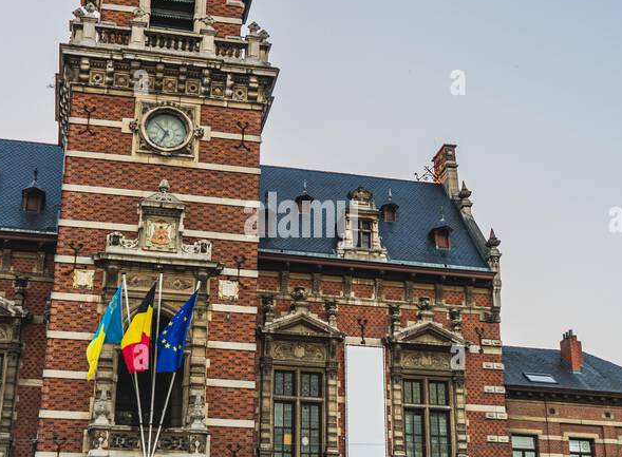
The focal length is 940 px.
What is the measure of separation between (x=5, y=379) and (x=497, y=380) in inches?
578

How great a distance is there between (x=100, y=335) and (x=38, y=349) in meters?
4.42

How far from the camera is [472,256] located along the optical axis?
31126 mm

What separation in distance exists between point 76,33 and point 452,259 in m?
13.7

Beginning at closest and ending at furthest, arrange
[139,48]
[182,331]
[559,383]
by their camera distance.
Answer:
[182,331] → [139,48] → [559,383]

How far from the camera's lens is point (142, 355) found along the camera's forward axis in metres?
22.5

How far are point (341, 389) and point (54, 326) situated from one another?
8.64m

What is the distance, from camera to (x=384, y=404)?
27880mm

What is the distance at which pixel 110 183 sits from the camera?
26.1m

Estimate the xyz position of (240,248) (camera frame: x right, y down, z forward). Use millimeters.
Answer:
(-1991, 570, 26372)

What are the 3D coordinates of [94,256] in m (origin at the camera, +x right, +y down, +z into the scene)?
(-5.77, 0.76, 24.98)

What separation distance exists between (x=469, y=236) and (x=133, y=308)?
41.3 ft

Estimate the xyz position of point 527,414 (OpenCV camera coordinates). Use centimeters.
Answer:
(729, 627, 3149)

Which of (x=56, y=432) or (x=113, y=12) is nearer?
(x=56, y=432)

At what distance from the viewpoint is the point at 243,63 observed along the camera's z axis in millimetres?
27707

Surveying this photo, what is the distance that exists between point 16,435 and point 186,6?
1368 centimetres

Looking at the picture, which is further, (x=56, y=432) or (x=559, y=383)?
(x=559, y=383)

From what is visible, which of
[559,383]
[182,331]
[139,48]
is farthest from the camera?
[559,383]

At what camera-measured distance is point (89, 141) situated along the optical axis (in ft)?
86.3

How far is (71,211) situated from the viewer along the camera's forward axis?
83.9ft

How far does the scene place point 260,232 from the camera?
2982 cm

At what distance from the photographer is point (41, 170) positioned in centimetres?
3091
